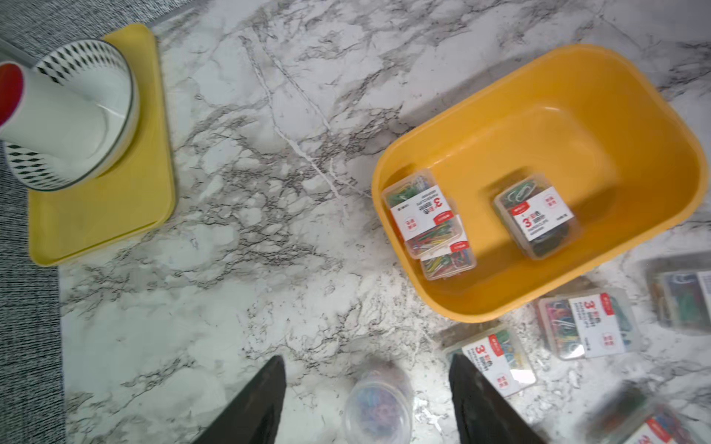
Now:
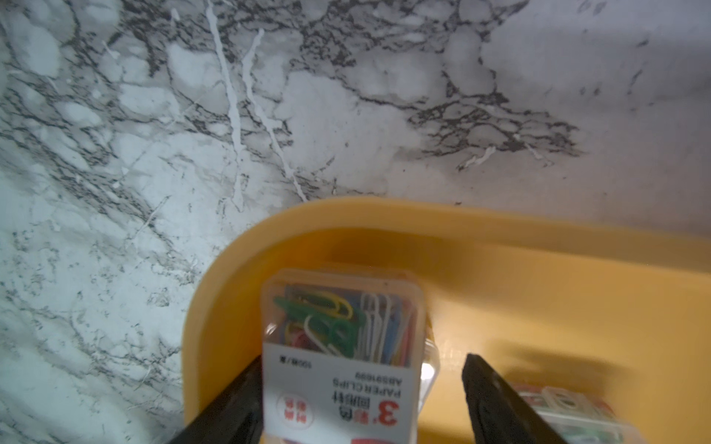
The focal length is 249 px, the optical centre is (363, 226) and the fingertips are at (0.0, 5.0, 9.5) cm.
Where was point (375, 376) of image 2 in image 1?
[427, 194]
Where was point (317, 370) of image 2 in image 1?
[410, 205]
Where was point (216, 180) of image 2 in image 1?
[335, 214]
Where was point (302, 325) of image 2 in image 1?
[396, 198]
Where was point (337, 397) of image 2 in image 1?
[420, 208]
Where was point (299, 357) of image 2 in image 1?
[403, 205]
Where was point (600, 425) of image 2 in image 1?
[525, 179]
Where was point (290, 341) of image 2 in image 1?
[398, 203]
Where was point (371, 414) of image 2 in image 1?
[433, 206]
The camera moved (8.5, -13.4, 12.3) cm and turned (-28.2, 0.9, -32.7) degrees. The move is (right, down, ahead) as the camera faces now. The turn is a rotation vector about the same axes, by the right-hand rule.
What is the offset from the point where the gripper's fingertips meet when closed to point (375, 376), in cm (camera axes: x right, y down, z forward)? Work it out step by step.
In image 1: (427, 194)
Lens distortion: small
Without the rotation = (427, 194) rotated by (28.2, -0.9, 32.7) degrees = (479, 107)
Parallax in y = 107 - 376 = -269 px
Pixels from centre = 107 - 226 = -119 px
Depth = (focal length × move down - pixels from centre × move ahead) / parallax = (249 × (-13.4) - (-119) × 12.3) / (-269) = (-3336.6 - (-1463.7)) / (-269) = -1872.9 / (-269) = 7.0 cm
Right of the camera ≈ 0.3 cm
Down from the camera ≈ 4.0 cm
From the fingertips = (right, down, depth) - fingertips = (0.3, 4.0, 7.0) - (0.0, 5.0, 9.5) = (0.3, -1.0, -2.5) cm
Between the fingers? no
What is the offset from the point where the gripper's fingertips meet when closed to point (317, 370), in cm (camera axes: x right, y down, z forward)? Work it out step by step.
In image 1: (410, 205)
Lens distortion: small
Without the rotation = (410, 205) rotated by (28.2, -0.9, 32.7) degrees = (455, 108)
Parallax in y = 108 - 370 = -262 px
Pixels from centre = 108 - 226 = -118 px
Depth = (focal length × move down - pixels from centre × move ahead) / parallax = (249 × (-13.4) - (-118) × 12.3) / (-262) = (-3336.6 - (-1451.4)) / (-262) = -1885.2 / (-262) = 7.2 cm
Right of the camera ≈ -1.3 cm
Down from the camera ≈ 3.9 cm
From the fingertips = (right, down, depth) - fingertips = (-1.3, 3.9, 7.2) - (0.0, 5.0, 9.5) = (-1.3, -1.1, -2.3) cm
Between the fingers? no
